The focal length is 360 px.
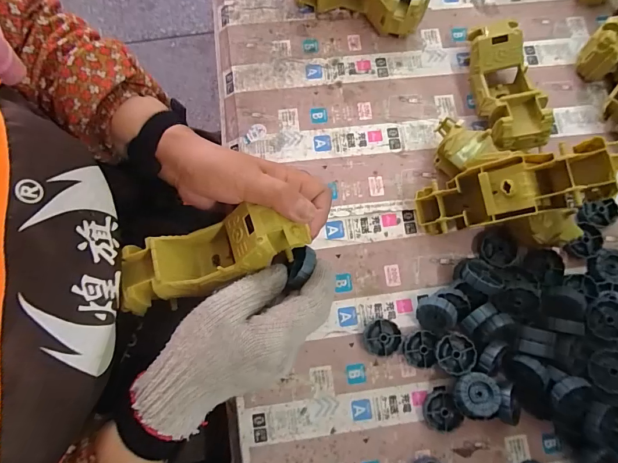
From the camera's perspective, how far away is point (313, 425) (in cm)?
37.0

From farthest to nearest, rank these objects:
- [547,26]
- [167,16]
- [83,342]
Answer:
[167,16] → [547,26] → [83,342]

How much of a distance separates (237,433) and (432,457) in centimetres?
20.0

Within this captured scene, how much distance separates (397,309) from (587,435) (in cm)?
20.9

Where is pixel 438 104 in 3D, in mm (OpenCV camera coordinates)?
(156, -152, 435)

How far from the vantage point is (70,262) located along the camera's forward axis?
0.861 ft

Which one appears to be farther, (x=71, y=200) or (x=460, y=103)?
(x=460, y=103)

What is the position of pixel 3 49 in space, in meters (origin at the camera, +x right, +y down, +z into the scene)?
(-0.237, -0.141, 0.279)

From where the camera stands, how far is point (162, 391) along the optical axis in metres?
0.255

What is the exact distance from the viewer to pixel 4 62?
28.3cm

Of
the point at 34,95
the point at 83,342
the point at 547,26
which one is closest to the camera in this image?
the point at 83,342

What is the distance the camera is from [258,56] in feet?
1.471

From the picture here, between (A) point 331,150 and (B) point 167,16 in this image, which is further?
(B) point 167,16

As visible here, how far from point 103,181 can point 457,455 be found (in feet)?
1.389

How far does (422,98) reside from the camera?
1.430 feet

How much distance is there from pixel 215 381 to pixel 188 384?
0.059ft

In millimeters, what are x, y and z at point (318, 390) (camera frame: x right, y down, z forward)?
(9, 165, 375)

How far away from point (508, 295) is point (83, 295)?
0.378m

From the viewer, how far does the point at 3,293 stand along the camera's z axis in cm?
22.0

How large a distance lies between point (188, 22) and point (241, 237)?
4.180 feet

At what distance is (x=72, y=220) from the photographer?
0.264 metres

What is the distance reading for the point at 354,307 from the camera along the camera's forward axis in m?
0.388

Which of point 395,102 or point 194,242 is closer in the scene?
point 194,242
